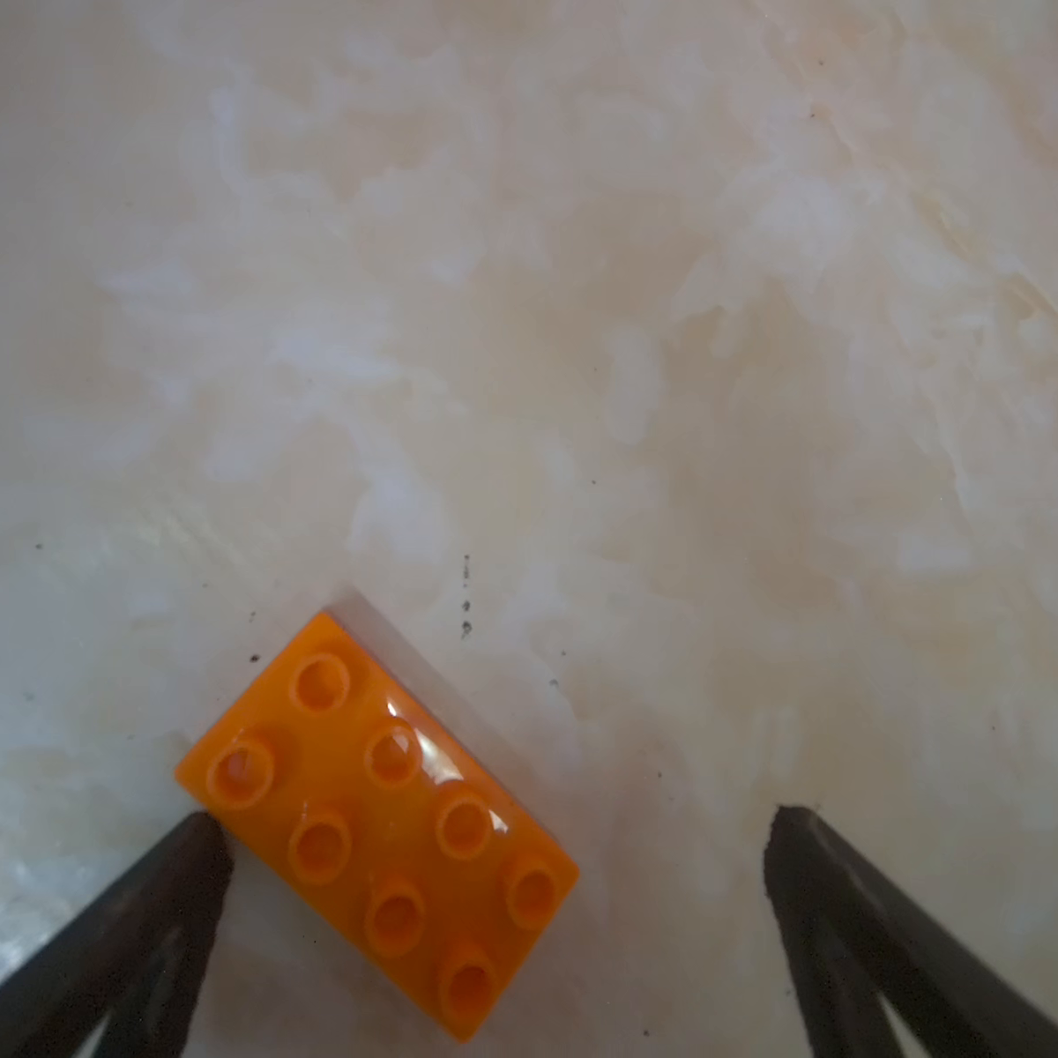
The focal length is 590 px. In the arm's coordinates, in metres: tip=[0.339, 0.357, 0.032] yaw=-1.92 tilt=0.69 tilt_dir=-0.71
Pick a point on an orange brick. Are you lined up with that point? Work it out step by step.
Orange brick: pixel (383, 823)
Going straight down, the gripper lands at: (496, 848)
Gap right in the picture ≈ -0.018 m
Gap up in the picture ≈ 0.004 m
Picture right, in the arm's axes = (cos(yaw), sin(yaw)) = (cos(-1.92), sin(-1.92)) = (-0.342, -0.940)
Picture up, in the arm's axes = (-sin(yaw), cos(yaw)) = (0.940, -0.342)
Move = gap right × picture right + gap up × picture up = -0.018 × (-0.342, -0.940) + 0.004 × (0.940, -0.342) = (0.010, 0.016) m
New position = tip + move = (0.339, 0.357) + (0.010, 0.016) = (0.349, 0.373) m
Distance to move = √(0.010² + 0.016²) = 0.019 m
Lined up (within 0.02 m)? 0.019 < 0.02, so yes
